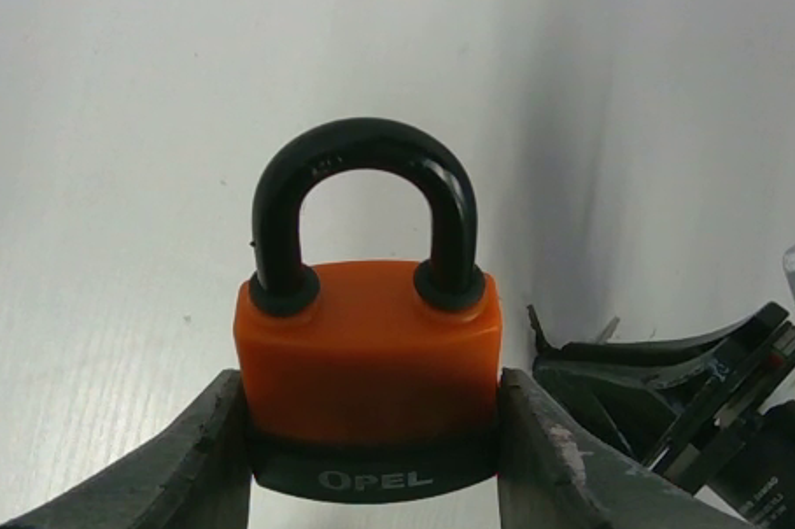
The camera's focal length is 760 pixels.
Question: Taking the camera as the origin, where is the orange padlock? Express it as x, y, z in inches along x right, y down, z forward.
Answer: (-0.1, 0.3, 4.7)

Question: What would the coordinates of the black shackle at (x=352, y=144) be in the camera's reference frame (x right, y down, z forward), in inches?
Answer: (-0.2, -0.8, 4.1)

